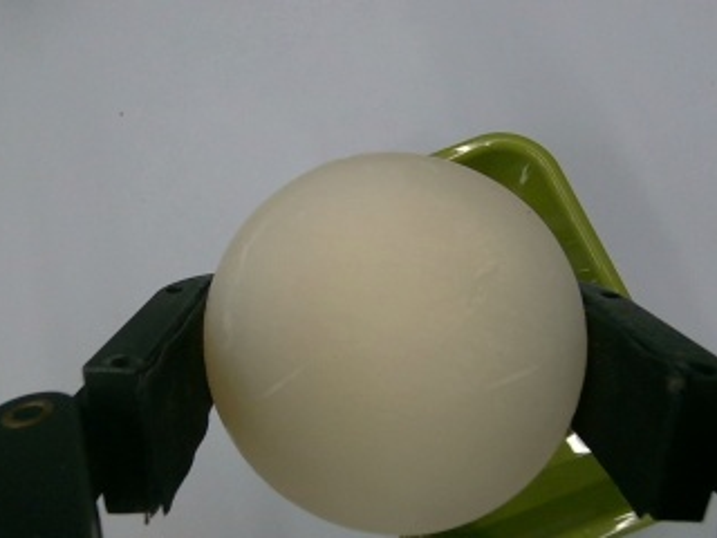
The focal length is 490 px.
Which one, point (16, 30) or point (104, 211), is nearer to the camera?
point (104, 211)

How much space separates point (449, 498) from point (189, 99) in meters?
0.20

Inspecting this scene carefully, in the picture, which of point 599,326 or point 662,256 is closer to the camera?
point 599,326

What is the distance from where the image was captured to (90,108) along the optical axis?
0.727 feet

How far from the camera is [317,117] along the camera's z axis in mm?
216

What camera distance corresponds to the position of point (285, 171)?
0.686ft

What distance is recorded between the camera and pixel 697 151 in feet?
0.67

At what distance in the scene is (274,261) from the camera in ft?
0.26

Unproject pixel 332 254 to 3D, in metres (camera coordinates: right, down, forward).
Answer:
(-0.004, -0.002, 0.078)

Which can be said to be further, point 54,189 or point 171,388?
point 54,189

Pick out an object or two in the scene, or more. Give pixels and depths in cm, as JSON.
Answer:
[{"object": "cream ball", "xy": [397, 341], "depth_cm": 7.6}, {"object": "green inner tray", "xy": [525, 171], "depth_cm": 17.0}]

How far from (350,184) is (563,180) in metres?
0.11

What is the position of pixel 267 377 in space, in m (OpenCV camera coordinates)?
(-0.015, 0.018, 0.078)

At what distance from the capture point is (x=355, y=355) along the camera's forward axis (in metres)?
0.08

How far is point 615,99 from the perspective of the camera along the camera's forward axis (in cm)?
21.3

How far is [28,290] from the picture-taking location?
0.651 feet

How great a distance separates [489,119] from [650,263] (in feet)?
0.28

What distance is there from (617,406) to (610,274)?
8.9 cm
